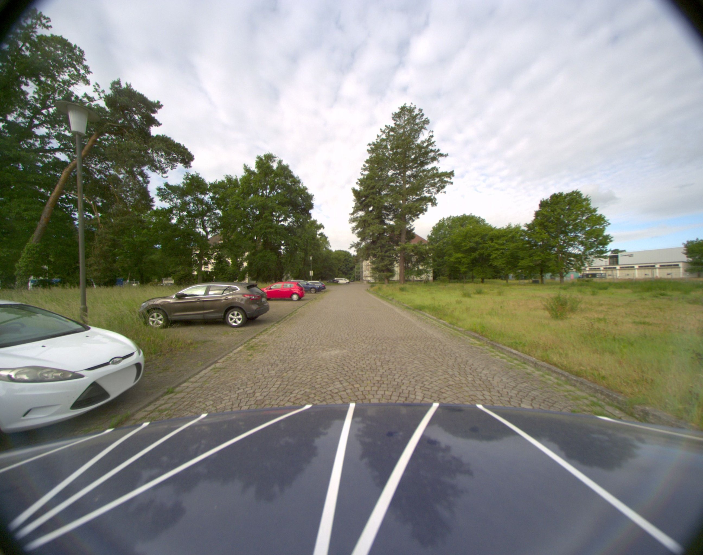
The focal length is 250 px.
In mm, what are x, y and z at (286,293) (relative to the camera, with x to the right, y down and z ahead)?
(-5105, 994, 18822)

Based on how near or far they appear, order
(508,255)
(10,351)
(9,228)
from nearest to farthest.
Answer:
(10,351), (9,228), (508,255)

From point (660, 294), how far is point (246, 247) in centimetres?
4478

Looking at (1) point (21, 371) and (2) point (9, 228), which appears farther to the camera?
(2) point (9, 228)

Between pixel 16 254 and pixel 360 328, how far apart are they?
1222 inches

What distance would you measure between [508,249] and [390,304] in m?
34.5

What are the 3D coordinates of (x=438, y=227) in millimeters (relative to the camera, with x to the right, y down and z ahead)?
(22981, -14238, 66410)

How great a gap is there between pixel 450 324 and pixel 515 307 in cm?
683

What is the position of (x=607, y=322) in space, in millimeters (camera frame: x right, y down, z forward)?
(8638, 1437, 8364)

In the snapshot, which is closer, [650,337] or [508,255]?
[650,337]

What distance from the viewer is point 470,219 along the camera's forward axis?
61.6 m

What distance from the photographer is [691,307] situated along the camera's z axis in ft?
36.5

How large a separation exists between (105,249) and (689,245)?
448 ft

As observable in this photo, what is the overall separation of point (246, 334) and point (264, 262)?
39.6 meters

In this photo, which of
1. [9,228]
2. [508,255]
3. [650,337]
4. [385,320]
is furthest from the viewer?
[508,255]

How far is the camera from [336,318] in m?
10.4

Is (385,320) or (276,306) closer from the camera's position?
(385,320)

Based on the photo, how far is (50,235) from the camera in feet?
81.0

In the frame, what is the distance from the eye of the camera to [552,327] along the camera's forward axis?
7.89 metres

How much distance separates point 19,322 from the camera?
3.48 meters

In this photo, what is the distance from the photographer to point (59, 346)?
3.32 metres

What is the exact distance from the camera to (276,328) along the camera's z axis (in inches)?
368

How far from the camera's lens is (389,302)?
17.8 meters
